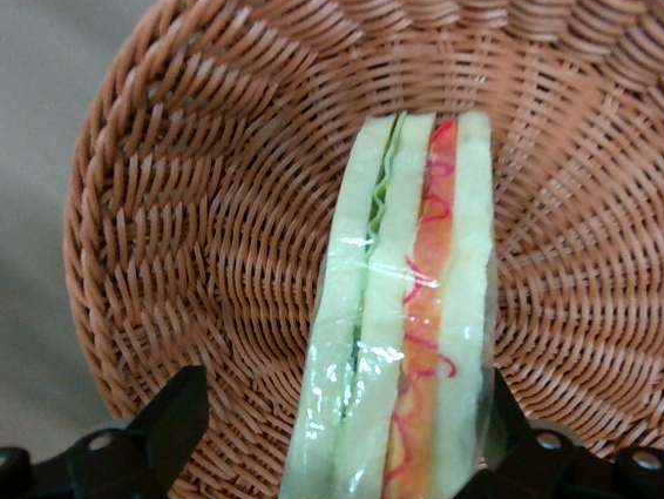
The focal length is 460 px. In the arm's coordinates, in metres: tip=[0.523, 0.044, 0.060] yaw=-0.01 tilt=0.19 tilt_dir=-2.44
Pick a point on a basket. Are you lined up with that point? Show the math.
Basket: pixel (176, 175)
Where the gripper would land: (344, 373)
Error right in the image ≈ -0.074 m
Error up in the image ≈ 0.065 m
Image right, in the arm's axes = (cos(yaw), sin(yaw)) = (cos(-0.01), sin(-0.01)) = (1.000, -0.010)
Image up, in the arm's axes = (-sin(yaw), cos(yaw)) = (0.010, 1.000)
Move = error right * image right + error up * image up = -0.074 * (1.000, -0.010) + 0.065 * (0.010, 1.000) = (-0.073, 0.066) m
Target = tip + move = (0.523, 0.044) + (-0.073, 0.066) = (0.450, 0.110) m
Distance to move = sqrt((-0.073)^2 + 0.066^2) = 0.098 m
Lined up (within 0.02 m)? 0.098 >= 0.02, so no
